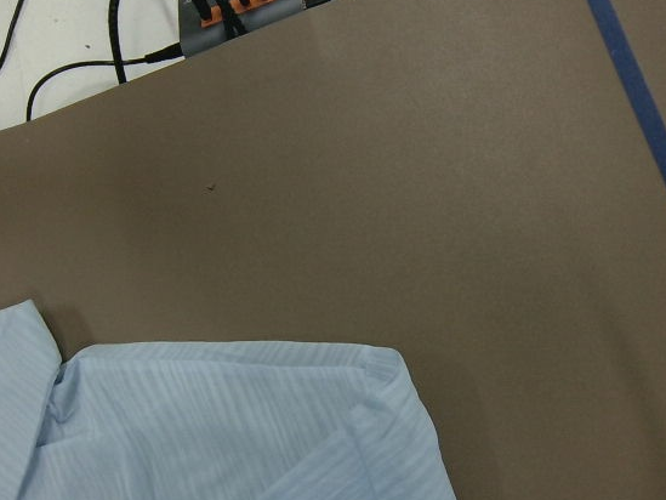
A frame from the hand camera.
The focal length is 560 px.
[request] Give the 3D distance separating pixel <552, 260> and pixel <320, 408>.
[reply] 12.9 centimetres or so.
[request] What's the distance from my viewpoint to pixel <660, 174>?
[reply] About 25.5 centimetres.
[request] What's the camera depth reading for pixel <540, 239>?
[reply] Approximately 26.1 centimetres.
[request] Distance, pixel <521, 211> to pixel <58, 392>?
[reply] Around 24.8 centimetres.
